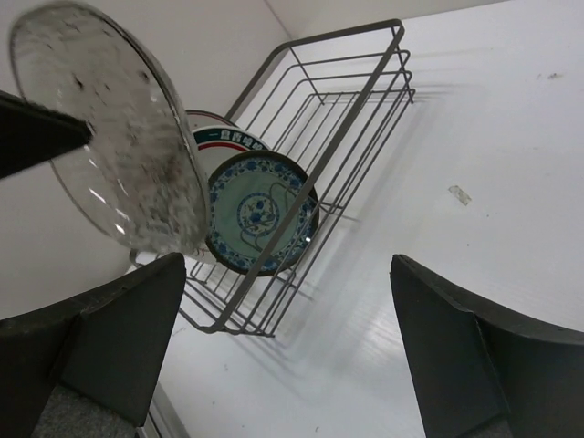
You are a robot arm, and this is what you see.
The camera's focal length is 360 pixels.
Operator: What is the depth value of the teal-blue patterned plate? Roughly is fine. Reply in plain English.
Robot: The depth is 44 centimetres.
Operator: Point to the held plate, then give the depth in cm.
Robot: [109, 137], 22 centimetres
